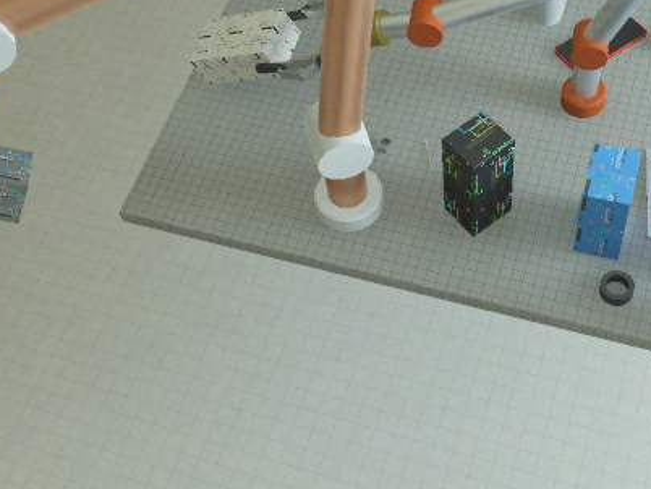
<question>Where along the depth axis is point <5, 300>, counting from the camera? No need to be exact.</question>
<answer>2.6 m</answer>
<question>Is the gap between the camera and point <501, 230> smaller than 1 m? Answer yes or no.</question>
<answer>No</answer>
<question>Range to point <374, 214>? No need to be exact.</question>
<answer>1.6 m</answer>
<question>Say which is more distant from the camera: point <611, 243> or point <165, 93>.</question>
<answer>Point <165, 93></answer>
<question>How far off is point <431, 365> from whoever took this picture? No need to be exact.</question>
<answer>2.4 m</answer>
